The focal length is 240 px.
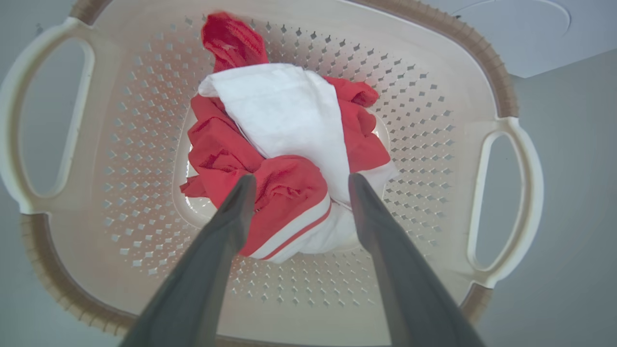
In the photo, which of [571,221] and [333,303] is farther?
[571,221]

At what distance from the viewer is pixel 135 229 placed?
0.625 ft

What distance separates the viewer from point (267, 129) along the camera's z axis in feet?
0.623

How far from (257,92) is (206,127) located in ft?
0.178

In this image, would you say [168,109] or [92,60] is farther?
[168,109]

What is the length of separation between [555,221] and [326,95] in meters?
0.414

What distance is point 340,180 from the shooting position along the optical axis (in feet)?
0.664

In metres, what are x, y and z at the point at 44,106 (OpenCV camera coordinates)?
(-0.339, -0.080, 0.287)

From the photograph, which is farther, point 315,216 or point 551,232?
point 551,232

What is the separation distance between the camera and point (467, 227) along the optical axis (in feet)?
0.622

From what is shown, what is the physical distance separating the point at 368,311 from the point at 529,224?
0.437 feet

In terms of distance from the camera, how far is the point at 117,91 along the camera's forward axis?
0.555ft

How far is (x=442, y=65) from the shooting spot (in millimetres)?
189

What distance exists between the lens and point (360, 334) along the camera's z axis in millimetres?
172

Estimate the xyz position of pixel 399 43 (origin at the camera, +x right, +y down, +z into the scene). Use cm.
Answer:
(7.3, -9.9, 18.6)

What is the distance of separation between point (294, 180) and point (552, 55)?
12.10 inches

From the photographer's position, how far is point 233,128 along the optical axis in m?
0.198

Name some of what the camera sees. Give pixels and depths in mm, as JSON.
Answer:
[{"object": "basket", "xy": [144, 144], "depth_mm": 208}]
